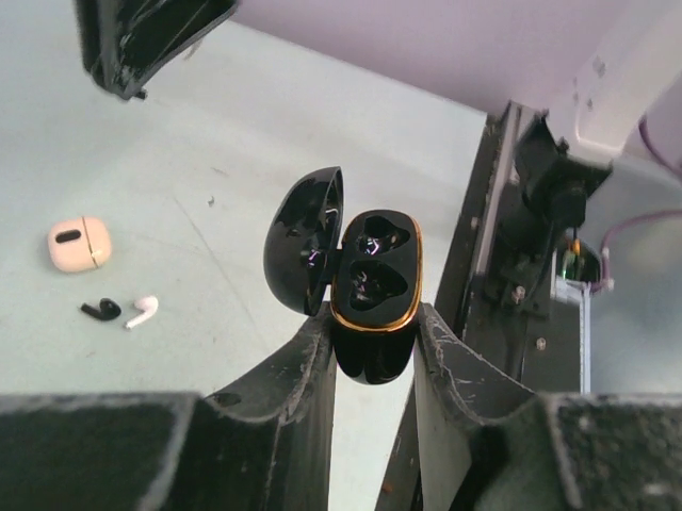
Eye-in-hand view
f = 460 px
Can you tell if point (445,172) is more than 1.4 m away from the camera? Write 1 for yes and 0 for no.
0
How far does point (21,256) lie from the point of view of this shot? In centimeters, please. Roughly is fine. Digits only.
42
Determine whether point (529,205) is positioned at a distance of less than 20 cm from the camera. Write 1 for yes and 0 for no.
0
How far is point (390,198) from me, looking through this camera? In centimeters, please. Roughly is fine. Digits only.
53
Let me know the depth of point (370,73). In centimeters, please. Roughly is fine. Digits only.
71
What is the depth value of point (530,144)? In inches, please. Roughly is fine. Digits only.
17
